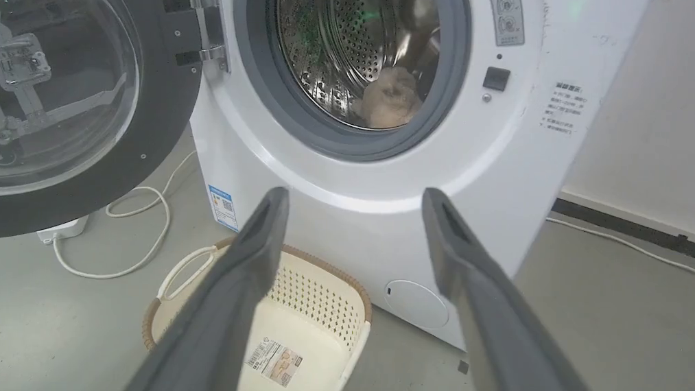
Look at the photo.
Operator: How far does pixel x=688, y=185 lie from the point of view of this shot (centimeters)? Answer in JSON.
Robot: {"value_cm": 72.8}
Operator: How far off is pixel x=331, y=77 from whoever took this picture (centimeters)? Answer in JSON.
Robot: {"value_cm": 80.3}
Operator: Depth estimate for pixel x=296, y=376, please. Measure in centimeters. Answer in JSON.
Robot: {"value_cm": 56.2}
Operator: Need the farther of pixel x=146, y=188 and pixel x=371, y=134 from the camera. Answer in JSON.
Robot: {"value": "pixel x=146, y=188"}
